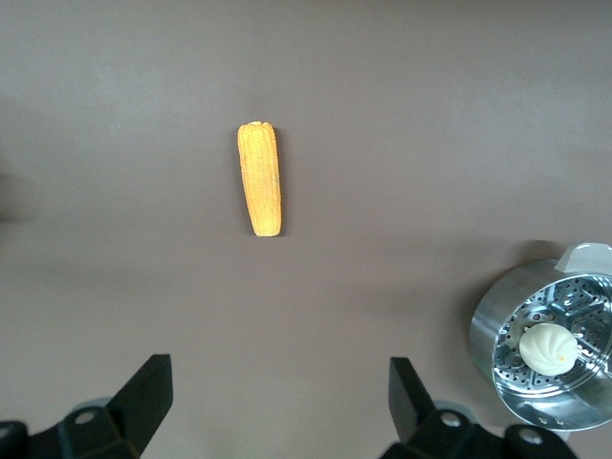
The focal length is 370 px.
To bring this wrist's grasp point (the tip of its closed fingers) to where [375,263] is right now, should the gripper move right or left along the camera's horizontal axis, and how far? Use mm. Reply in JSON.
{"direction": "right", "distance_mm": 112}

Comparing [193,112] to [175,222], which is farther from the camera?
[175,222]

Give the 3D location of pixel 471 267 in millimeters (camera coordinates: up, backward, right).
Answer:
(-55, -562, 249)

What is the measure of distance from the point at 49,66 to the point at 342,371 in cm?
61.8

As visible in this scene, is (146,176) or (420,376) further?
(420,376)

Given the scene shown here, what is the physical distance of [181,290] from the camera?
1.867 ft

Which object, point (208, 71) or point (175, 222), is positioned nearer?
point (208, 71)

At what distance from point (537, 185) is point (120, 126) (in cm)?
60.4

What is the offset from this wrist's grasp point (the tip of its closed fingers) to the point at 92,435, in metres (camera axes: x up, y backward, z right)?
(0.005, 0.066, -0.047)

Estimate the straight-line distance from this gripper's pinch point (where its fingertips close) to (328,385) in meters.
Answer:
0.483

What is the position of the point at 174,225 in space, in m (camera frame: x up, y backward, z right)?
(0.009, -0.547, -0.198)

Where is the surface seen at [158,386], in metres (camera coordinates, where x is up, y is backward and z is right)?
(-0.058, -0.137, -0.056)

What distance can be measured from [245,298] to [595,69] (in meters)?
0.594

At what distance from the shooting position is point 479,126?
519 mm

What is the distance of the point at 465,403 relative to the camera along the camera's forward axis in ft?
2.005

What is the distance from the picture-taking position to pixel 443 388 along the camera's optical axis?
23.84 inches

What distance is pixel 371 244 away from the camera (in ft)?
1.818

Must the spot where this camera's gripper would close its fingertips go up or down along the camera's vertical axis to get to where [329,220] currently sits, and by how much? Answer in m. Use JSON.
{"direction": "up", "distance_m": 0.075}

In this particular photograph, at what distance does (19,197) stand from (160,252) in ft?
0.713

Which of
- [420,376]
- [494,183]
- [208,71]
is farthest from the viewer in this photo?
[420,376]

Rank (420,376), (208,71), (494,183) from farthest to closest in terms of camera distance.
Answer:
(420,376)
(494,183)
(208,71)

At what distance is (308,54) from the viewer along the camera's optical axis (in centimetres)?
49.8

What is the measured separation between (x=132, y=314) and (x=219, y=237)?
0.620 feet

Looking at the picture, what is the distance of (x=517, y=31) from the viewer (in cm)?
49.3

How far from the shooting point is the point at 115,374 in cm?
59.9

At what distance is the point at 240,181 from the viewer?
0.534 metres

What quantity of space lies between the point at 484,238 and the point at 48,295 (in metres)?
0.674
